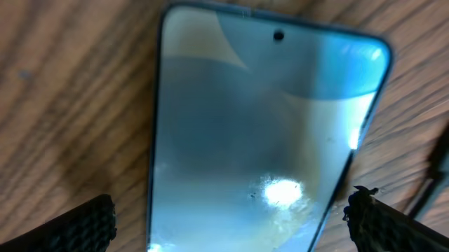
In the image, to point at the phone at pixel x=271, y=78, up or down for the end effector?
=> up
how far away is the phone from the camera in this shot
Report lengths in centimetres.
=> 7.8
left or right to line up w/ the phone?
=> right
